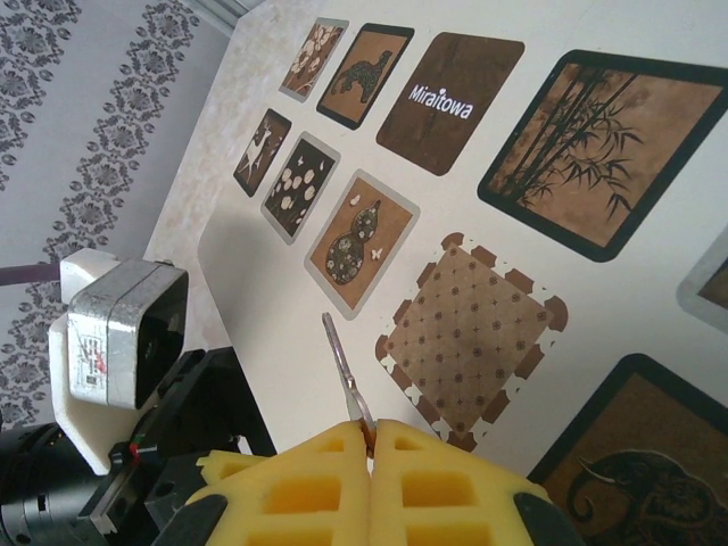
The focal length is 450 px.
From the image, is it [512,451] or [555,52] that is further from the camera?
[555,52]

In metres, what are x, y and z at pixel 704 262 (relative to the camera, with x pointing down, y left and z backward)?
(-0.003, -0.056, -0.073)

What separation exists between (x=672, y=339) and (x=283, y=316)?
0.389 ft

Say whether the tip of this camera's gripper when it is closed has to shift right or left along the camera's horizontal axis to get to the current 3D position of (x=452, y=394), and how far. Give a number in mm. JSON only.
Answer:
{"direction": "right", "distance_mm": 19}

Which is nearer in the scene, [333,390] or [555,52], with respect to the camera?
[555,52]

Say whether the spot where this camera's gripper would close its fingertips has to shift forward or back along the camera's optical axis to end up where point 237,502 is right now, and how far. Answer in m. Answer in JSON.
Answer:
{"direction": "back", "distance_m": 0.031}

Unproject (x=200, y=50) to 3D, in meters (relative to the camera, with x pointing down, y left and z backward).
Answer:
(-0.350, 0.251, -0.682)

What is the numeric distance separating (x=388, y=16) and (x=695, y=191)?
0.135 metres

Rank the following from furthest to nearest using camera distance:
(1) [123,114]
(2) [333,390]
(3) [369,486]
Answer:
1. (1) [123,114]
2. (2) [333,390]
3. (3) [369,486]

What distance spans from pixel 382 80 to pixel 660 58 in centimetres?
9.2

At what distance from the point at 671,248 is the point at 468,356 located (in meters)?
0.044

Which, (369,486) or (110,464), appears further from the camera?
(110,464)

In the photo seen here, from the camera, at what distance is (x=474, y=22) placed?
0.435 feet

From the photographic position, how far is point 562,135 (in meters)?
0.100

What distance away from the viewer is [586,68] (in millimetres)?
101

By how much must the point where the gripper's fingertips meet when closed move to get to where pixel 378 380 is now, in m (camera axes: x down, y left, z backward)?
(-0.008, -0.003, -0.025)

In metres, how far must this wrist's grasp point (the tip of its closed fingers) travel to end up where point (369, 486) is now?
0.027

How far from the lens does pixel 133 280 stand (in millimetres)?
151

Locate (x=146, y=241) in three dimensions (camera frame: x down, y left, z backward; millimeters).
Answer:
(-55, 334, -681)

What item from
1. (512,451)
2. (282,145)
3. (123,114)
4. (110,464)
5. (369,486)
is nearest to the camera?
(369,486)

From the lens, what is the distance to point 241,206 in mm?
217

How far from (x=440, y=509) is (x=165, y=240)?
1.871 feet

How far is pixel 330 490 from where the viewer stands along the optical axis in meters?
0.070

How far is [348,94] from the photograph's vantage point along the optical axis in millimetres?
173

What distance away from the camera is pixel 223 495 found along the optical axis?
64mm

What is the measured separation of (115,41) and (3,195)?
0.255 metres

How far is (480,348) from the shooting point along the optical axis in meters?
0.099
